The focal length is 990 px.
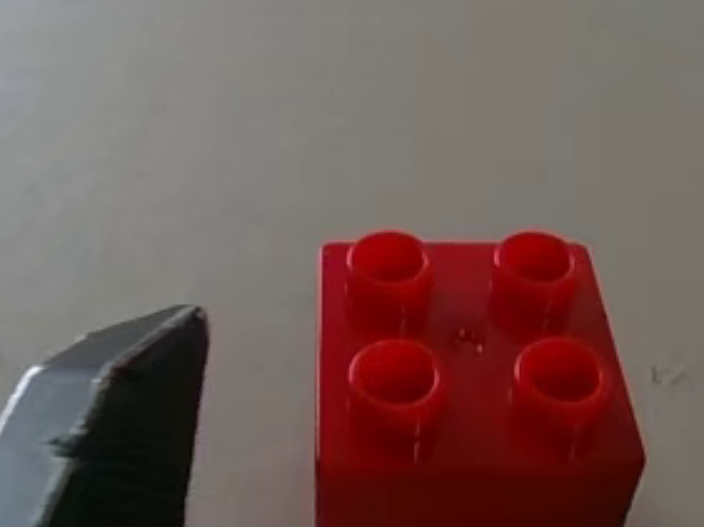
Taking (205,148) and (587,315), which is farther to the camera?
(205,148)

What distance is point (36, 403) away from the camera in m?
0.074

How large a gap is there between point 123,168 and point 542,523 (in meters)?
0.103

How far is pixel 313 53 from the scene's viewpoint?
202 millimetres

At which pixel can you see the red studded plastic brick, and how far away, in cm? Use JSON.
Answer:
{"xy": [475, 440], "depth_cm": 9.6}

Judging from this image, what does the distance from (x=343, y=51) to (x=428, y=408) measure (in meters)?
0.125

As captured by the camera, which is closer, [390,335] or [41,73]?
[390,335]

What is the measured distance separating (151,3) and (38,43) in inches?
1.05

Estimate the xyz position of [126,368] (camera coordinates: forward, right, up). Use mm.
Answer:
(81, -18, -9)

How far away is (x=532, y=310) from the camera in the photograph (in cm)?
10.3

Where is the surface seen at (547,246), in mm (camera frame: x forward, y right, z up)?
(107, 22, 2)

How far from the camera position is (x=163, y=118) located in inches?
7.21

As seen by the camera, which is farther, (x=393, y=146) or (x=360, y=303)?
(x=393, y=146)

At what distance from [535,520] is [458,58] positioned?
124 mm

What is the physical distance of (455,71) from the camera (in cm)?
19.9

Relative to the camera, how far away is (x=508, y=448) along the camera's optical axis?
3.74 inches

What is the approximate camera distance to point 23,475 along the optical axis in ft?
0.222

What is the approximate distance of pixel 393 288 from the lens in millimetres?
102
